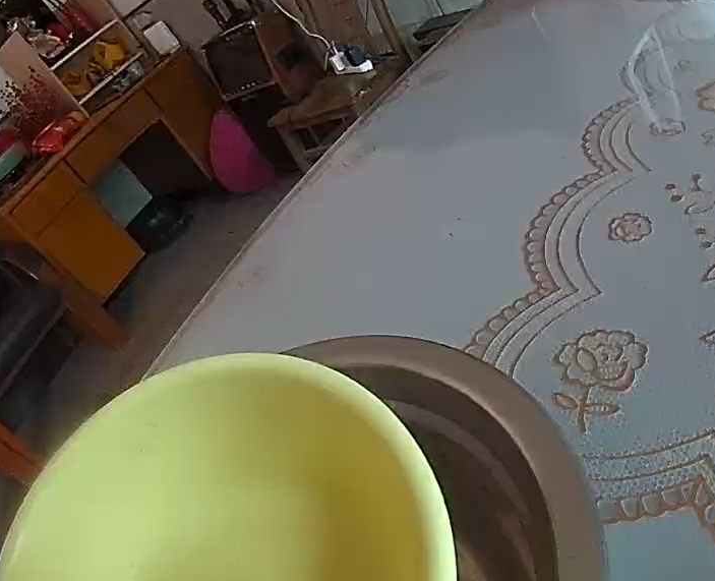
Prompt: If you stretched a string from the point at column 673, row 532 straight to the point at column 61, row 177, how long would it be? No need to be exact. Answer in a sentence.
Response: In the real scene, the point at column 673, row 532 and the point at column 61, row 177 are separated by 2.7 metres, point to point.

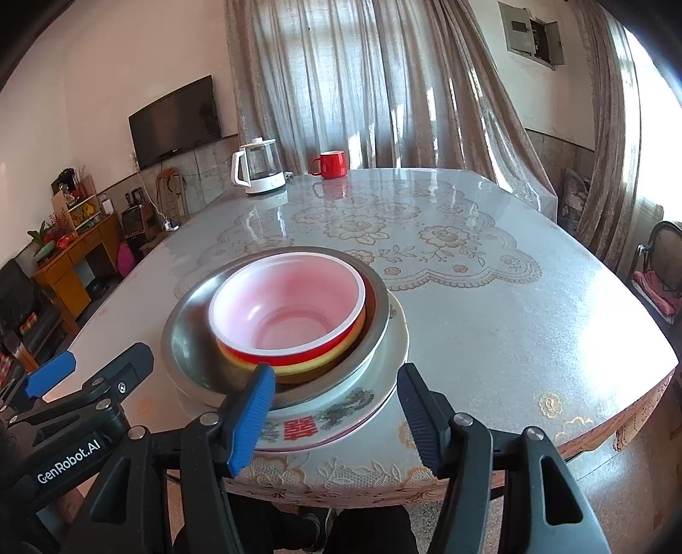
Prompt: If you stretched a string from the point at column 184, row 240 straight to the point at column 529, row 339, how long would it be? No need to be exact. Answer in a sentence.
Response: In the real scene, the point at column 184, row 240 and the point at column 529, row 339 are separated by 0.7 metres, point to point.

